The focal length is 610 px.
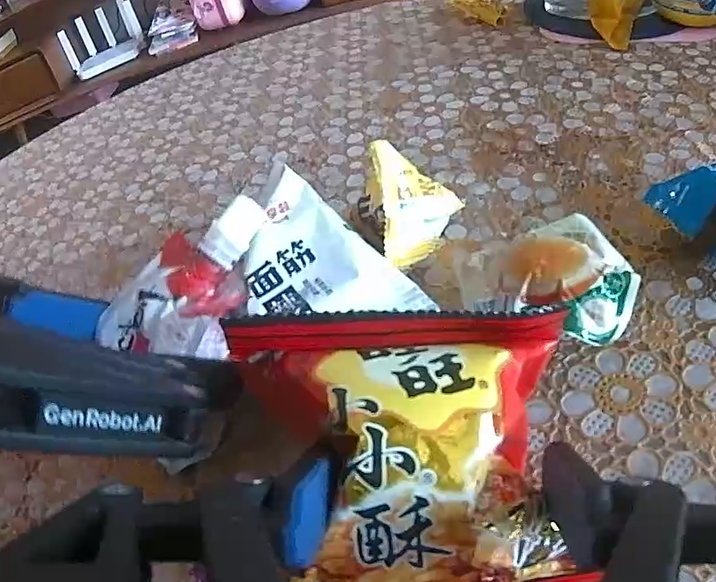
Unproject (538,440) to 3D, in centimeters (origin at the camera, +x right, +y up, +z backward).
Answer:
(6.3, -5.3, -20.3)

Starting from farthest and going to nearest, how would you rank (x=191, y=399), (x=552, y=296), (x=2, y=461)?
(x=2, y=461), (x=552, y=296), (x=191, y=399)

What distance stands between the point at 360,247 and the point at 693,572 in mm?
176

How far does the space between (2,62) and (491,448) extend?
6.472ft

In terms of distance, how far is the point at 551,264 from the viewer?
8.46 inches

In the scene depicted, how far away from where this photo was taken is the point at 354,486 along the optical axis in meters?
0.130

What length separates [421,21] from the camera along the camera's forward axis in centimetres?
48.4

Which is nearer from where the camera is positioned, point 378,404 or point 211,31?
point 378,404

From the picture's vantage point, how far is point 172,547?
0.281 ft

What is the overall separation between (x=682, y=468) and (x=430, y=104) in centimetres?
27.8

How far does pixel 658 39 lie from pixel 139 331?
39.5 centimetres

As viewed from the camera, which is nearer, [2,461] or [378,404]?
[378,404]

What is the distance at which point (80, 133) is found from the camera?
1.693 feet

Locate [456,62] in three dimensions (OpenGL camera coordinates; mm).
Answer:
(67, 166, -413)

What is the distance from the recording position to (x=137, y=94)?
53.7 centimetres

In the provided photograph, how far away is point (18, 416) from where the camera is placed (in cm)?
12.4

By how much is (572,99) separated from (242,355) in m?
0.279

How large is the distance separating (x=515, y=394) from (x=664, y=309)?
119mm

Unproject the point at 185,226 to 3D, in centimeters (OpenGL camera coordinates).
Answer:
(-10.4, 3.9, -35.4)

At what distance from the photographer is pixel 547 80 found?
370 mm

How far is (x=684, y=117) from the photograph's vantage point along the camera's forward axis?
311mm

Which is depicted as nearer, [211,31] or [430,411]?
[430,411]

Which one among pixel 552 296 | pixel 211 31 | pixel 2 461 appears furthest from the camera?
pixel 211 31
